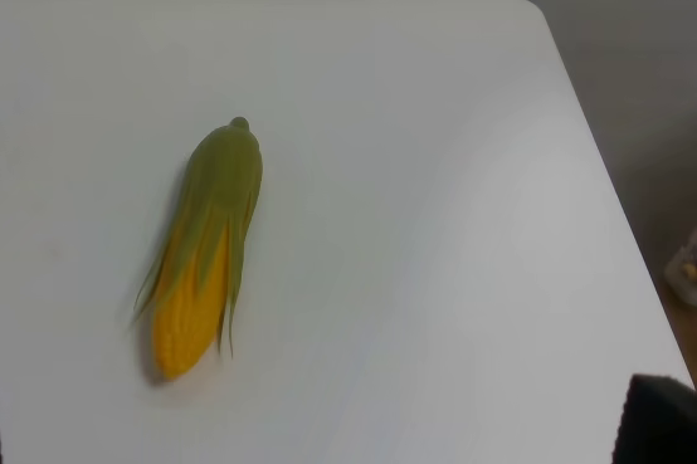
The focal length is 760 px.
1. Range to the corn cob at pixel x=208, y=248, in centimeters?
~42.8 cm
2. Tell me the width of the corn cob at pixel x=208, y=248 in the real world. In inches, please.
~1.9 in
